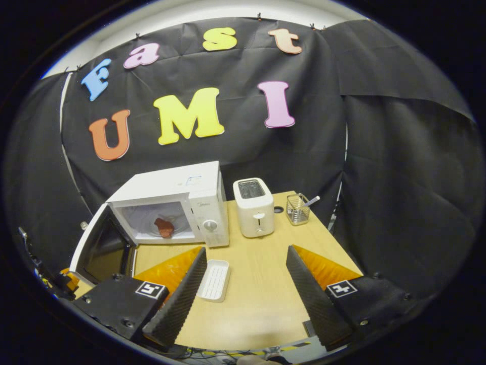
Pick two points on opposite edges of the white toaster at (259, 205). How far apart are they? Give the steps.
Actual size ~ 12.0 cm
Opposite edges: (237, 210), (273, 203)
Size in the image = sqrt((273 - 237)**2 + (210 - 203)**2) = 37 px
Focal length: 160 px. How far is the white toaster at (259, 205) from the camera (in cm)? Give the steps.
Distance = focal length * actual size / size in the image = 160 * 12.0 / 37 = 51.9 cm
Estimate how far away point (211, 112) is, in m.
0.75
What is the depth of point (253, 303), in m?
0.32
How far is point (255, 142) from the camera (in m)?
0.83
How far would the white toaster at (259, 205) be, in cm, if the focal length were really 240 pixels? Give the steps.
Distance = focal length * actual size / size in the image = 240 * 12.0 / 37 = 77.8 cm
